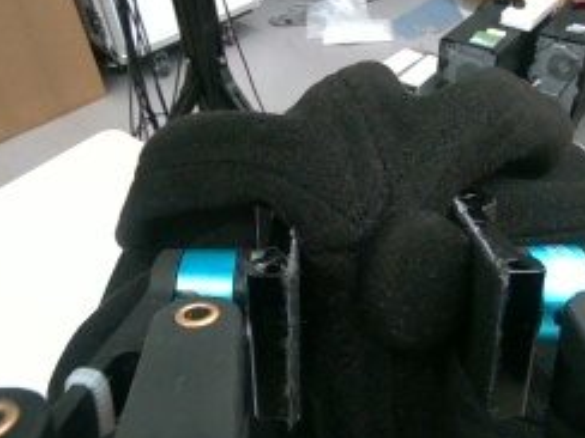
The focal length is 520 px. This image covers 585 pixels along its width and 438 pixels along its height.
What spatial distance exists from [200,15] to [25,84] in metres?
0.84

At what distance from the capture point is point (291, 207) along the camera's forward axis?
0.10m

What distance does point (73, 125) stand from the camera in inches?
73.29

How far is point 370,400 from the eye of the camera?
9.4 centimetres

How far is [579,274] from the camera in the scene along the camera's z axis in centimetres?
7.8

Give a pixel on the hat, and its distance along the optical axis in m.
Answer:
(382,154), 0.105 m

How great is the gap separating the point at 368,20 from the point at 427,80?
2.760ft

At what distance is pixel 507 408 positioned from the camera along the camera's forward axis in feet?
0.26

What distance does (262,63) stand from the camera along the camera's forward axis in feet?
6.95

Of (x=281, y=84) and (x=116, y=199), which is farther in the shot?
(x=281, y=84)

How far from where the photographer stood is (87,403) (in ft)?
0.21

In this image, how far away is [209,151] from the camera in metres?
0.10

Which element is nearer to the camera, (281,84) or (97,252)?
(97,252)

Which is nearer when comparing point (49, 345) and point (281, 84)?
point (49, 345)

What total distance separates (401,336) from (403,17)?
246.2 centimetres

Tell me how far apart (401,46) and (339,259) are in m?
2.19

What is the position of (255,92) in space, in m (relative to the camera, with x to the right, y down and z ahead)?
(-0.134, -0.467, 1.904)

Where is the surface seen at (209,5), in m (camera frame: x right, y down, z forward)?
(-0.198, -0.514, 1.243)
